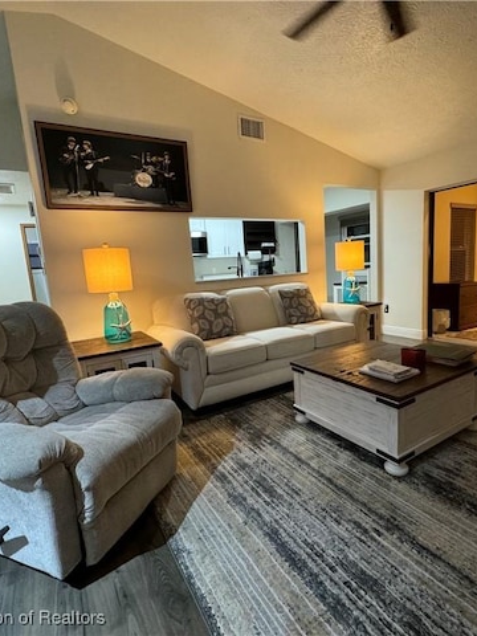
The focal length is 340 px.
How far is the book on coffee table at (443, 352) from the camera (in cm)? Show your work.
Edges: (416, 346), (475, 355)
Physical size: about 37.1 cm
Size in pixels = sqrt((475 - 416)^2 + (355 - 346)^2) = 60 px
Depth = focal length * physical size / size in pixels = 340 * 37.1 / 60 = 210.2 cm
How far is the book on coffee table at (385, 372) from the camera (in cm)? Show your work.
Edges: (359, 368), (419, 372)
Physical size: about 34.7 cm
Size in pixels = sqrt((419 - 359)^2 + (372 - 368)^2) = 60 px
Depth = focal length * physical size / size in pixels = 340 * 34.7 / 60 = 196.6 cm
